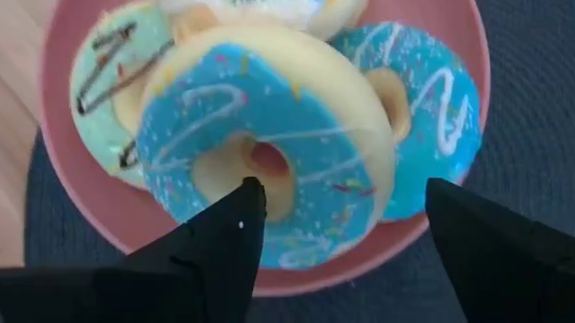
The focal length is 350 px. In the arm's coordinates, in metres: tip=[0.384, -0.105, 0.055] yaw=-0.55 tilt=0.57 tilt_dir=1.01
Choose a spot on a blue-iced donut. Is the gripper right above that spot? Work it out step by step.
Blue-iced donut: pixel (264, 151)
Where the gripper would land: (347, 190)
Error right in the image ≈ -0.025 m
Error up in the image ≈ 0.010 m
Image right, in the arm's axes = (cos(yaw), sin(yaw)) = (cos(-0.55), sin(-0.55)) = (0.853, -0.523)
Image up, in the arm's axes = (-sin(yaw), cos(yaw)) = (0.523, 0.853)
Move = error right × image right + error up × image up = -0.025 × (0.853, -0.523) + 0.010 × (0.523, 0.853) = (-0.016, 0.022) m
Goal = tip + move = (0.384, -0.105) + (-0.016, 0.022) = (0.368, -0.083) m
Length of the move = √((-0.016)² + 0.022²) = 0.027 m
Lined up (within 0.02 m)? 0.027 ≥ 0.02, so no
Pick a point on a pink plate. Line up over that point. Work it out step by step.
Pink plate: pixel (453, 10)
Where the gripper would land: (347, 190)
Error right in the image ≈ 0.055 m
Error up in the image ≈ 0.086 m
Image right, in the arm's axes = (cos(yaw), sin(yaw)) = (cos(-0.55), sin(-0.55)) = (0.853, -0.523)
Image up, in the arm's axes = (-sin(yaw), cos(yaw)) = (0.523, 0.853)
Move = error right × image right + error up × image up = 0.055 × (0.853, -0.523) + 0.086 × (0.523, 0.853) = (0.092, 0.045) m
Goal = tip + move = (0.384, -0.105) + (0.092, 0.045) = (0.476, -0.060) m
Length of the move = √(0.092² + 0.045²) = 0.102 m
Lined up before the move (within 0.02 m)? 0.102 ≥ 0.02, so no
